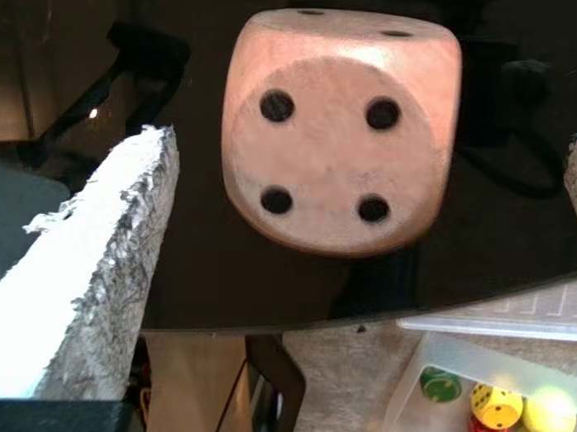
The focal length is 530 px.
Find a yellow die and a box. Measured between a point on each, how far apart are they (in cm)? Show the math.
Yellow die: pixel (494, 401), depth ≈ 70.2 cm
Box: pixel (425, 424), depth ≈ 74.8 cm
Difference across the image ≈ 9.8 cm
Depth difference = 74.8 − 70.2 = 4.6 cm
Distance = √(difference across the image² + depth difference²) = √(9.8² + 4.6²) = 10.8 cm
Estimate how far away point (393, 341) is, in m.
0.707
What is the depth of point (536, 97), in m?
0.152
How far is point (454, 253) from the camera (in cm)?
17.0
